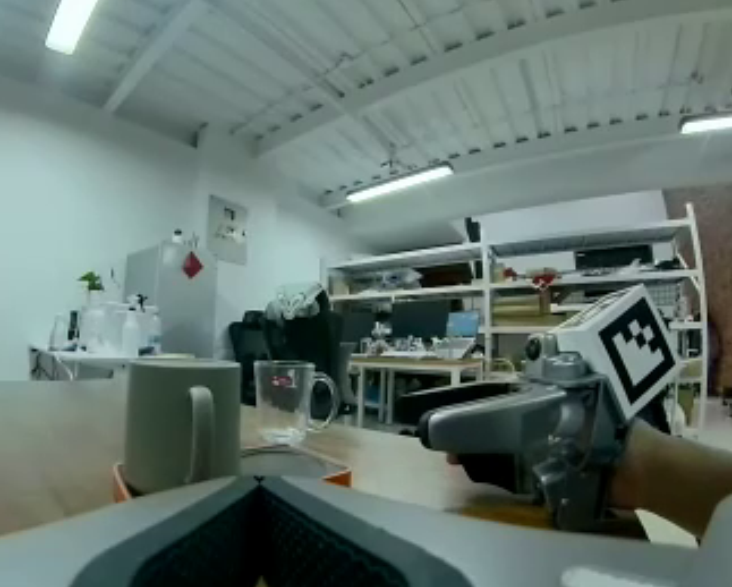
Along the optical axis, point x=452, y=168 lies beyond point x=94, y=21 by 195 centimeters.
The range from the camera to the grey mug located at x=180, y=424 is 17 centimeters.
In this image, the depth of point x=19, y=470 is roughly 18 centimeters.
